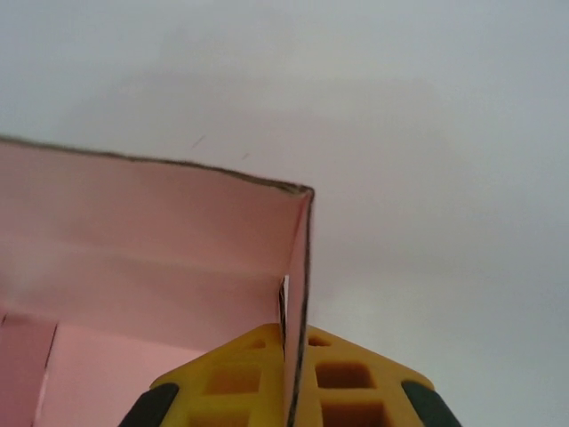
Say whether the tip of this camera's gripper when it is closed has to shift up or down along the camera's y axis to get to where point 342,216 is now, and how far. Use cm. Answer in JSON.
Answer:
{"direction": "up", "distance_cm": 3.3}

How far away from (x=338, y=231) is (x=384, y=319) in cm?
6.7

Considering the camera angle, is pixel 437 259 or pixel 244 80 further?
pixel 244 80

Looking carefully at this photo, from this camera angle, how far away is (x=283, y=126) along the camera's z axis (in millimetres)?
277

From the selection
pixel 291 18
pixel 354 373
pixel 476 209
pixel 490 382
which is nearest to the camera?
pixel 354 373

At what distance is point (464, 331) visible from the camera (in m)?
0.228

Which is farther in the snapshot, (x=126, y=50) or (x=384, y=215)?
(x=126, y=50)

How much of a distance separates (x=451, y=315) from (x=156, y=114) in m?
0.264

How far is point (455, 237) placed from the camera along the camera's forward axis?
250 millimetres

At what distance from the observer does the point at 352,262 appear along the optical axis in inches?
9.49

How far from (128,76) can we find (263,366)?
292 millimetres

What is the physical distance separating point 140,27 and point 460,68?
0.287 meters

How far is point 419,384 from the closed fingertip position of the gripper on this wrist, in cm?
3.9

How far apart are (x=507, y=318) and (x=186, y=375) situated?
239 mm

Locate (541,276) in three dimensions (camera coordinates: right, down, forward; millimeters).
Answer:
(180, 45, 243)

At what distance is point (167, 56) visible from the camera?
0.298 meters

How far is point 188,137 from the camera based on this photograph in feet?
0.888

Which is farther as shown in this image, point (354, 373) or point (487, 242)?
point (487, 242)

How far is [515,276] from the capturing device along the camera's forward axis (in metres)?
0.242

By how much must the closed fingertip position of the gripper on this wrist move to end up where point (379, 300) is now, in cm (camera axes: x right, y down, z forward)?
(6.1, 2.3, 13.9)

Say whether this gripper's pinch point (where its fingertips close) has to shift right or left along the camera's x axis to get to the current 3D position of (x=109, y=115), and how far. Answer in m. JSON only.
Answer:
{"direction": "left", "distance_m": 0.142}

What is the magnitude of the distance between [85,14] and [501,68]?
377mm

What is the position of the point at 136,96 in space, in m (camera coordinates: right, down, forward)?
(-0.123, -0.095, 0.282)

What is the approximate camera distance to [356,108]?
28.5 cm

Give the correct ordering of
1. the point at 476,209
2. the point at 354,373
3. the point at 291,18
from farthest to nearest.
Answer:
the point at 291,18
the point at 476,209
the point at 354,373

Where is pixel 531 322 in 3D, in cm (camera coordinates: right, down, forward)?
(16.5, 7.4, 23.1)

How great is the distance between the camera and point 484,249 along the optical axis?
24.8 centimetres
